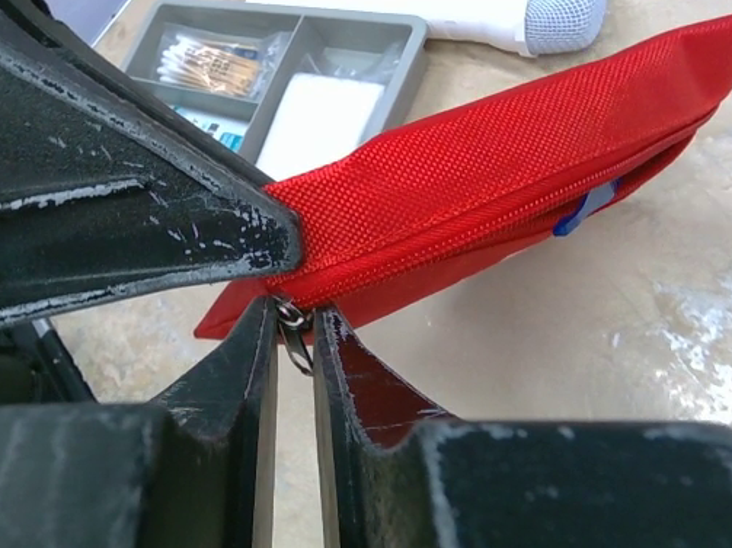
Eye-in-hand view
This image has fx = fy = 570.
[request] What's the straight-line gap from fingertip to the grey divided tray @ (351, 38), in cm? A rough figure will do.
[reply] 26 cm
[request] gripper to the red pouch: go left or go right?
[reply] Right
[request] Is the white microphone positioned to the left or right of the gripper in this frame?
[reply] Right
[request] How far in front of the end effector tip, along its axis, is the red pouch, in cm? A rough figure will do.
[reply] 1 cm
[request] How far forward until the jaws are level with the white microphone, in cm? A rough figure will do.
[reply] 19 cm
